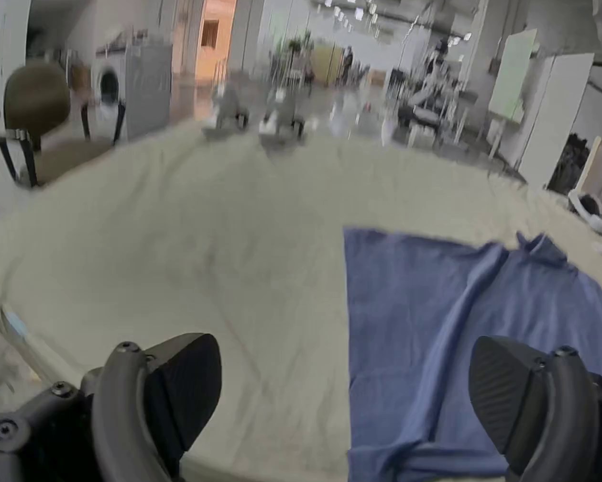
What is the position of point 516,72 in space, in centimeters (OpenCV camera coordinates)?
(310.4, -246.2, 257.4)

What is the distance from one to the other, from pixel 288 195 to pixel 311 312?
1.005 feet

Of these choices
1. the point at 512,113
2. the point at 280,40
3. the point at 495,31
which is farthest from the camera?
the point at 280,40

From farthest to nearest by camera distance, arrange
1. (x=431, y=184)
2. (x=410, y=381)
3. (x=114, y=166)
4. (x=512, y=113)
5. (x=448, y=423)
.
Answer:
(x=512, y=113)
(x=431, y=184)
(x=114, y=166)
(x=410, y=381)
(x=448, y=423)

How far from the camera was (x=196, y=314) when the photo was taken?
32.1 cm

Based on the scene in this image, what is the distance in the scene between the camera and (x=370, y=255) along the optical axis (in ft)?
1.45

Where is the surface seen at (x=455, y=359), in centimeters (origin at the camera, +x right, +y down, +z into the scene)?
(18.5, 15.5, 28.2)

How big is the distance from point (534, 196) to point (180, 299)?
1.25 meters

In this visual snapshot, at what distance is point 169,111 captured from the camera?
2304 millimetres

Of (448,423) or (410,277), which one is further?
(410,277)

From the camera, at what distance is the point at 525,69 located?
7.763 ft

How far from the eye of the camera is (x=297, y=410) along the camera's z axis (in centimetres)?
24.2

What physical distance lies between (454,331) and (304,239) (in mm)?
279

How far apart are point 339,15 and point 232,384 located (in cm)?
766.8

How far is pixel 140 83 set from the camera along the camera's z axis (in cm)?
180.6

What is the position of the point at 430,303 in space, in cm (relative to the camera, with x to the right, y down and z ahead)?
(18.6, 9.6, 36.3)

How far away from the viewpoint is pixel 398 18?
194.60 inches

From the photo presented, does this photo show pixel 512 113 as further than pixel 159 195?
Yes

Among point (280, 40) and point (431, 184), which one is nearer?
point (431, 184)

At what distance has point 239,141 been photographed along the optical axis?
2.742 feet

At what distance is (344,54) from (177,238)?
281.20 inches

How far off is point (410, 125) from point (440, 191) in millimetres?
3501

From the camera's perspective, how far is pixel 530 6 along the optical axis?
9.172ft
